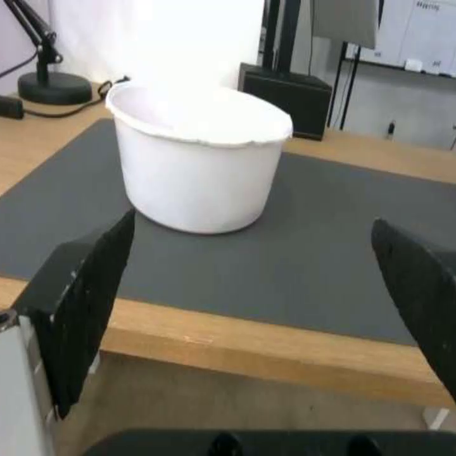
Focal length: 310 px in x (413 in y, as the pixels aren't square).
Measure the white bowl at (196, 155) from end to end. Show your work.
True size: about 18.8 cm
Edges: (115, 126), (271, 183)
Apparent size = sqrt((271 - 115)^2 + (183 - 126)^2) = 166 px
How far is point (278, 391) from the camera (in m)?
1.194
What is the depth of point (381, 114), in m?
3.014
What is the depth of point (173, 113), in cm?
47.4
